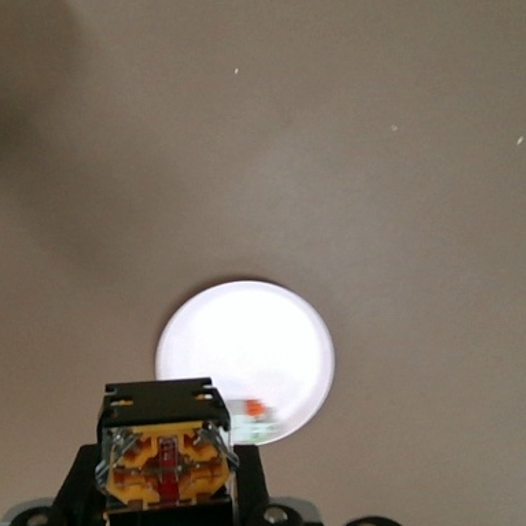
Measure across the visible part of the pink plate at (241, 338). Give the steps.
True size ≈ 18.5 cm
Opposite edges: (187, 302), (317, 411)
Size in pixels = sqrt((317 - 187)^2 + (411 - 302)^2) = 170 px
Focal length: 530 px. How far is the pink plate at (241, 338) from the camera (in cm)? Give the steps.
Distance = focal length * true size / size in pixels = 530 * 18.5 / 170 = 57.7 cm
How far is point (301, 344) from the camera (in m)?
0.57
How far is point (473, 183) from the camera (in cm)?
54.1
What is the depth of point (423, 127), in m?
0.53
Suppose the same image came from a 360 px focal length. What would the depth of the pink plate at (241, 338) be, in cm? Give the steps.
Distance = focal length * true size / size in pixels = 360 * 18.5 / 170 = 39.2 cm
